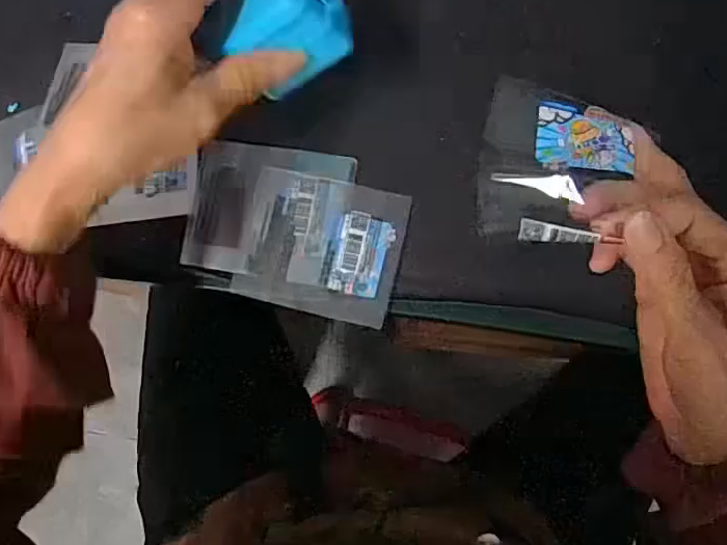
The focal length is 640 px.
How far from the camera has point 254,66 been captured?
0.831 feet

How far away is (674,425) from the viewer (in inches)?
10.00

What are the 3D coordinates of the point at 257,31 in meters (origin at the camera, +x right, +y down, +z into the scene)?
(-0.040, -0.101, 0.249)

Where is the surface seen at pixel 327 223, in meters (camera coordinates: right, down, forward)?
(-0.019, -0.026, 0.338)

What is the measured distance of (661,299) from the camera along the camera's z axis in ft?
0.742

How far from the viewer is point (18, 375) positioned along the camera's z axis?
227 mm

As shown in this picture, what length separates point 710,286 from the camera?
225 mm

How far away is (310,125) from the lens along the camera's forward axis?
1.148 ft

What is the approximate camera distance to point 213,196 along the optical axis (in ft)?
1.123

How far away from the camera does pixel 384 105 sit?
350 millimetres

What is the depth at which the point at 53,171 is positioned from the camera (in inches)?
8.57

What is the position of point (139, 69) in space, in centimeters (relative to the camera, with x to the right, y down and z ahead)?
(-8.1, -7.9, 22.1)
